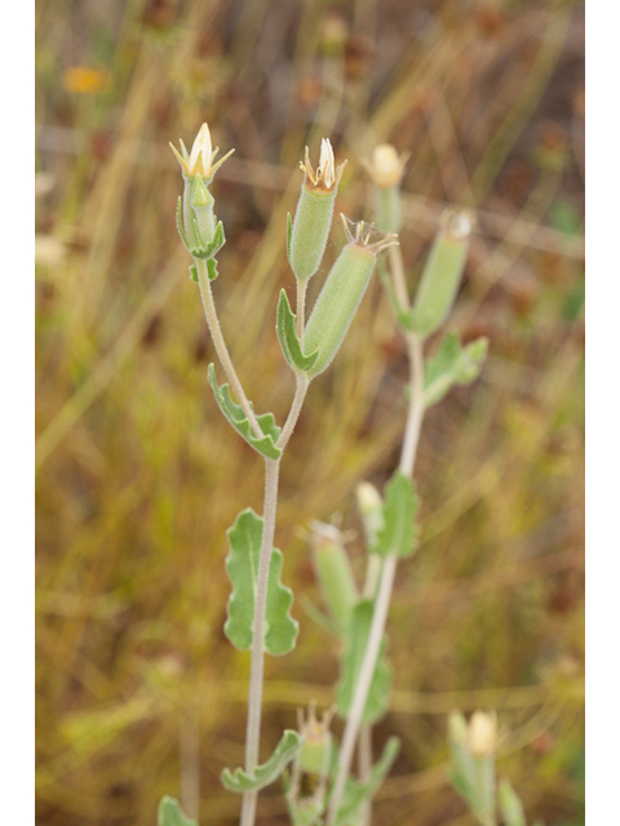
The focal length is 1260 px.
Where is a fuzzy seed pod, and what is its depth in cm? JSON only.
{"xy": [341, 296], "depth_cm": 19.7}
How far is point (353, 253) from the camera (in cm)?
19.7
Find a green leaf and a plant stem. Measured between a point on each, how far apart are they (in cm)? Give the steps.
Green leaf: pixel (247, 590), depth ≈ 22.2 cm
Plant stem: pixel (222, 343), depth ≈ 18.9 cm
Offset across the image ≈ 4.2 cm
Depth offset = 22.2 - 18.9 = 3.3 cm
Straight-line distance = √(offset across the image² + depth offset²) = √(4.2² + 3.3²) = 5.3 cm
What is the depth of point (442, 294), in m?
0.278
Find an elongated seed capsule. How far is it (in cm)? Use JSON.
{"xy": [314, 212], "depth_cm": 18.8}
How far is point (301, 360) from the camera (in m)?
0.194
